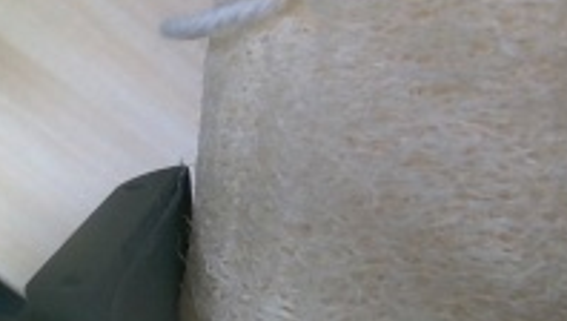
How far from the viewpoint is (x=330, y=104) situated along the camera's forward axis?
0.062 metres

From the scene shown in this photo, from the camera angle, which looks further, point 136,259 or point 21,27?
point 21,27

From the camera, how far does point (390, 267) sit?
6.1 cm

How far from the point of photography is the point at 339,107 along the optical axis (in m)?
0.061

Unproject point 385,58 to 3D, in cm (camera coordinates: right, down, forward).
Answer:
(1.0, -1.0, 6.0)

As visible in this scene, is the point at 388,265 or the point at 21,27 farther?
the point at 21,27

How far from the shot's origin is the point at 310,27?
63 mm

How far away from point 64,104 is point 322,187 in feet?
0.826

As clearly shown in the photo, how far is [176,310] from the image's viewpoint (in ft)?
0.277

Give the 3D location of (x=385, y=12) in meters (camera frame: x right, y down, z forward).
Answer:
(0.010, -0.014, 0.059)

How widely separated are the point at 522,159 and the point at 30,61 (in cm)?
27.3

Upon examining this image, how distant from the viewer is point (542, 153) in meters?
0.059

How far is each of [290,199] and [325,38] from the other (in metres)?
0.017

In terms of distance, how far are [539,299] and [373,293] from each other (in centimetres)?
1.7

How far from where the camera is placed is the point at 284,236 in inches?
2.54

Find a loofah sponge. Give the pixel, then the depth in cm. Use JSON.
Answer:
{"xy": [408, 184], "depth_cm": 5.9}

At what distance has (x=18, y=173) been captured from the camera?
30.7 centimetres

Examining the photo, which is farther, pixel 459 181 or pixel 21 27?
pixel 21 27
